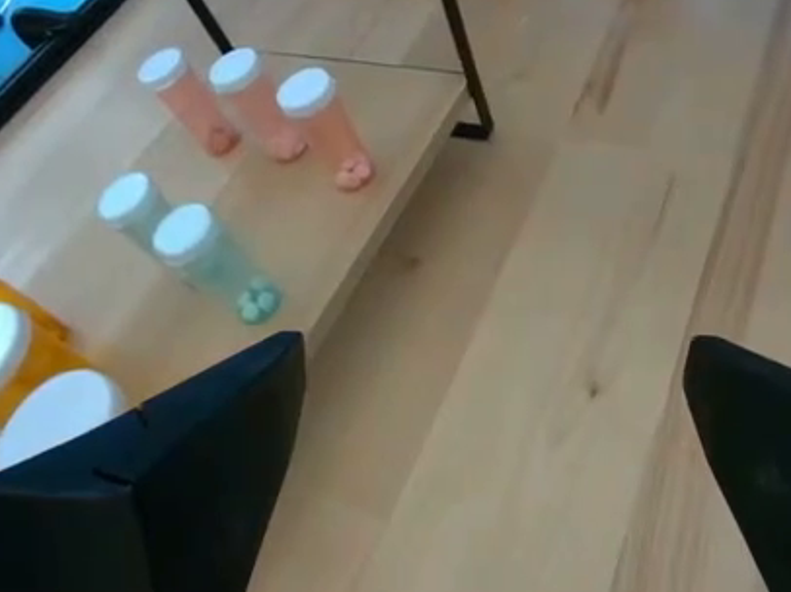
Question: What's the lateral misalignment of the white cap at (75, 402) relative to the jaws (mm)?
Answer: Left 133 millimetres

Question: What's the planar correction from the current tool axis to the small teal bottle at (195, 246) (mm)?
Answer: Left 106 millimetres and down 24 millimetres

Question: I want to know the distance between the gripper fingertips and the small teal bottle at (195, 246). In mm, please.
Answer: 177 millimetres

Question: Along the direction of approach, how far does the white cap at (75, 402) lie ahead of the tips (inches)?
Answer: 3 inches

